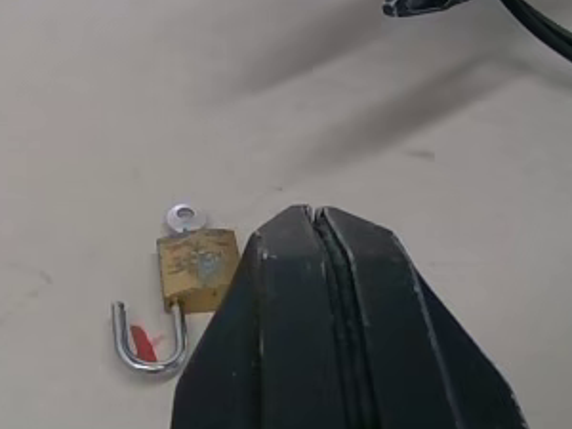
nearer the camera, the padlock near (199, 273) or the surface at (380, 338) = surface at (380, 338)
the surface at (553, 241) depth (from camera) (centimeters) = 23
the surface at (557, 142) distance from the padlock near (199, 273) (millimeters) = 141
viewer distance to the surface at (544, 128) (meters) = 0.27
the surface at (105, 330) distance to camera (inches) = 8
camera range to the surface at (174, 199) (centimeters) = 23
